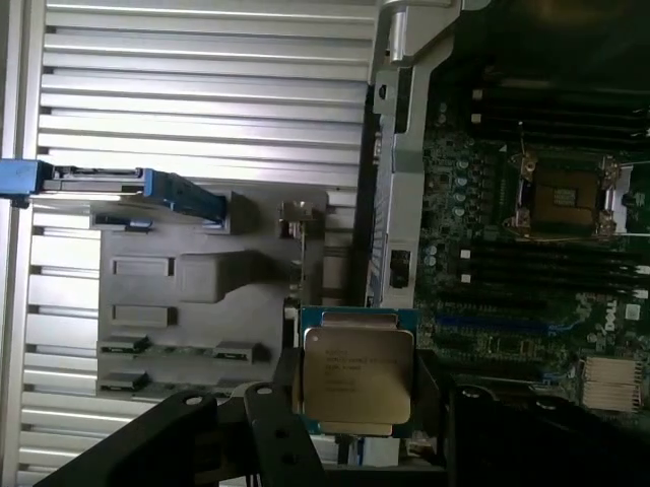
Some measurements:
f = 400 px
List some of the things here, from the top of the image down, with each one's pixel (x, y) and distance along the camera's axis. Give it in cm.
- green motherboard: [533, 273]; 35.2 cm
- gray plastic panel: [131, 310]; 37.5 cm

